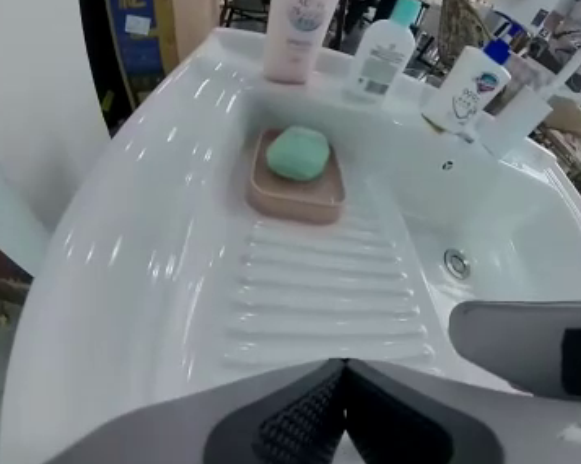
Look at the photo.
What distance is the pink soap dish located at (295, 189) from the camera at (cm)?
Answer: Roughly 22.5 cm.
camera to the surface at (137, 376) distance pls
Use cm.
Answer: Roughly 10.0 cm.
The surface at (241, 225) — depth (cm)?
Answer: Roughly 19.9 cm.
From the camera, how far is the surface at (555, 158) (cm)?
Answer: Roughly 35.4 cm.
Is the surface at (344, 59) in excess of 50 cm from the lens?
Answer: No.
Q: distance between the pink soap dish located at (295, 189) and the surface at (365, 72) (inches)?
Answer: Roughly 7.1 in.
